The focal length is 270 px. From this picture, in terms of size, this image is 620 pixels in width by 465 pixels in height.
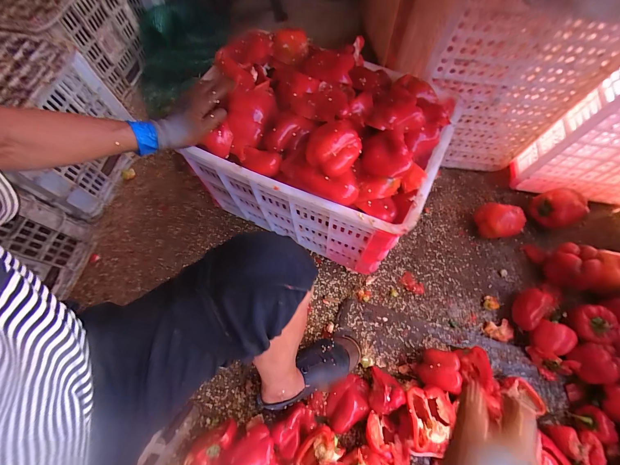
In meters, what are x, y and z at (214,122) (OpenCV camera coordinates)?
(-0.169, -0.195, 0.481)

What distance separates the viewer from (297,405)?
1.829ft

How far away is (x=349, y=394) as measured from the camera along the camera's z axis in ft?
1.864

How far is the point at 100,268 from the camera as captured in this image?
2.256 feet

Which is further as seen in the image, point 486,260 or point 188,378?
point 486,260

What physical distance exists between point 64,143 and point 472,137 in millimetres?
822

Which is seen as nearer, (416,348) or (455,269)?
(416,348)

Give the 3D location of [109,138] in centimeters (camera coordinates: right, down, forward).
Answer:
(-29.5, -13.9, 39.9)

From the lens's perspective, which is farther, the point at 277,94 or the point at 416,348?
the point at 416,348

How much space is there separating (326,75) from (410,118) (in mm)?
179

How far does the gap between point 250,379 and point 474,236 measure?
26.43 inches

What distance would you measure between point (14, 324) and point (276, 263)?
22.3 centimetres

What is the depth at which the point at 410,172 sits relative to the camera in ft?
1.435

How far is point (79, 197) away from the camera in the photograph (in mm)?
680

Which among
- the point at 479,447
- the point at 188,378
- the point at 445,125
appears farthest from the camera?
the point at 445,125

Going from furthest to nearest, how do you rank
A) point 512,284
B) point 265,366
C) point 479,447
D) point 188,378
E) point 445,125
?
point 512,284 → point 445,125 → point 265,366 → point 188,378 → point 479,447

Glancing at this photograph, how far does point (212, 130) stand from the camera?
480 mm

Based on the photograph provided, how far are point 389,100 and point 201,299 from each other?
1.413 feet

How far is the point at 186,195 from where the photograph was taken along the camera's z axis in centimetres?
77.7

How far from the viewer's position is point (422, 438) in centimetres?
48.7

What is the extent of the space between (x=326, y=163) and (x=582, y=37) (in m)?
0.497

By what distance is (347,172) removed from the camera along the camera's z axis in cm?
43.7

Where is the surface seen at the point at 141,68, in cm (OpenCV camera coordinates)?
(-55.8, -54.3, 90.0)
